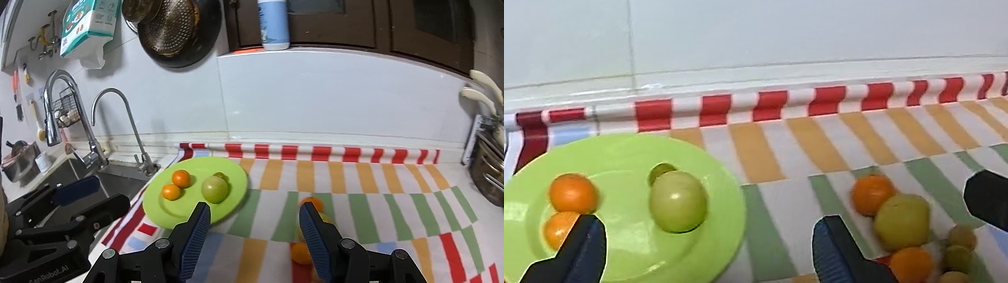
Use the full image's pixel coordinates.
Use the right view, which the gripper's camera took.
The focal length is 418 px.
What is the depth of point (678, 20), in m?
0.435
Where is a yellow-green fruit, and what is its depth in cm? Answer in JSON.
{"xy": [901, 219], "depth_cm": 29.5}
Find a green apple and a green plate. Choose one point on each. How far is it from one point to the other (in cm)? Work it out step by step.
Green apple: pixel (678, 203), depth ≈ 31.7 cm
Green plate: pixel (720, 238), depth ≈ 31.4 cm
Offset in the image plane ≈ 4.3 cm
Depth offset = 31.7 - 31.4 = 0.3 cm
Total distance = √(offset in the image plane² + depth offset²) = √(4.3² + 0.3²) = 4.3 cm
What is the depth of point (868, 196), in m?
0.338
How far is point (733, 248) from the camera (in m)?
0.299
